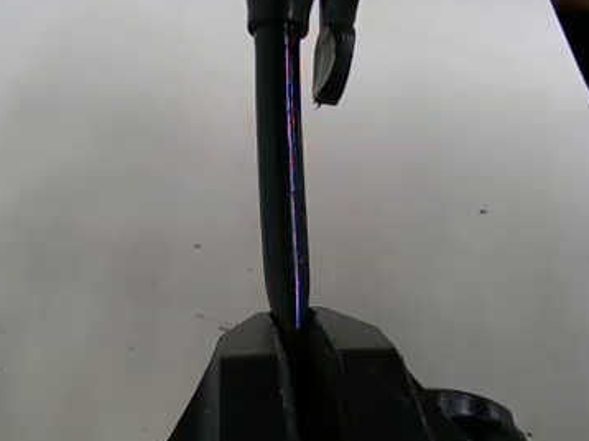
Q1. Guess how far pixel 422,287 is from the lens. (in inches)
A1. Somewhere near 8.5 in.

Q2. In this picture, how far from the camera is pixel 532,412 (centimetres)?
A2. Maybe 18.3 cm.

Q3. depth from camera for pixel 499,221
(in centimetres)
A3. It's 25.0 cm away.

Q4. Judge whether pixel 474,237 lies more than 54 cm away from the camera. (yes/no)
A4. No

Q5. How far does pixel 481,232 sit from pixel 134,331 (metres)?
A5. Approximately 0.131 m.

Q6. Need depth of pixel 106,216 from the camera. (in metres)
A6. Around 0.224 m.

